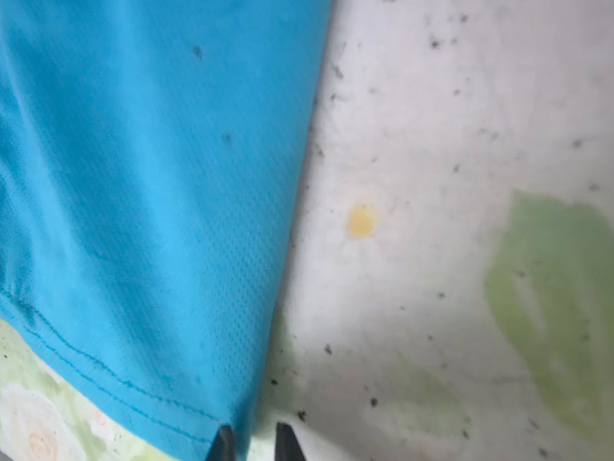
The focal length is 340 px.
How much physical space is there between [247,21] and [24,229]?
0.400ft

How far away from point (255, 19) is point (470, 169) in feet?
0.203

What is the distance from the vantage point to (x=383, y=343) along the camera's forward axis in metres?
0.092

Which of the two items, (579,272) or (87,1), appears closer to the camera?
(579,272)

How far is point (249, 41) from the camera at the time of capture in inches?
3.46

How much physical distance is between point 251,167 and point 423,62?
0.151ft

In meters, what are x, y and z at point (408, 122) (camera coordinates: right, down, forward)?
(0.022, -0.023, 0.083)

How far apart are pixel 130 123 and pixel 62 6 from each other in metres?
0.043

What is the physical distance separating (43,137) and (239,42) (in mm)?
75

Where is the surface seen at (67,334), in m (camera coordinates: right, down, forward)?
(-0.102, 0.041, 0.126)

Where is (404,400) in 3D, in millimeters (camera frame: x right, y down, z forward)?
(25, 42, 92)

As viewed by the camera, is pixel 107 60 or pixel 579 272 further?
pixel 107 60

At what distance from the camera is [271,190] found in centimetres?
9.2

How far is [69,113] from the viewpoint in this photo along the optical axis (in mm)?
102

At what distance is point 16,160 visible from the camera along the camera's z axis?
12.1 centimetres

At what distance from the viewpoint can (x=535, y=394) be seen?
82 mm

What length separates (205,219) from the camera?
0.096 metres

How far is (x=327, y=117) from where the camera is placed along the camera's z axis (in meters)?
0.088

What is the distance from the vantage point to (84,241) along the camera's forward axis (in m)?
0.105

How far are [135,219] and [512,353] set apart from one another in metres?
0.109
